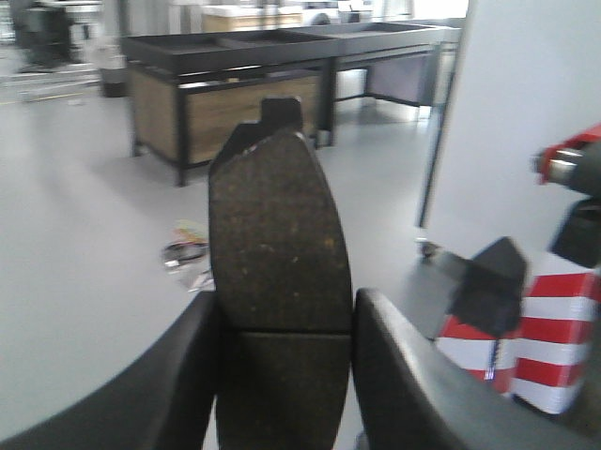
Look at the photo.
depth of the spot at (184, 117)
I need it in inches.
100.8 in.
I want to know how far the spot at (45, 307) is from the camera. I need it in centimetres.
169.9 cm.
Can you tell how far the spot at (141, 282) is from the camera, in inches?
72.6 in.
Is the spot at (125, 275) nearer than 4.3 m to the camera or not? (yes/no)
Yes.
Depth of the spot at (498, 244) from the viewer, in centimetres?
91.0 cm.
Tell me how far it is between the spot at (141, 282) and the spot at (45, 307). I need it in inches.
13.4 in.
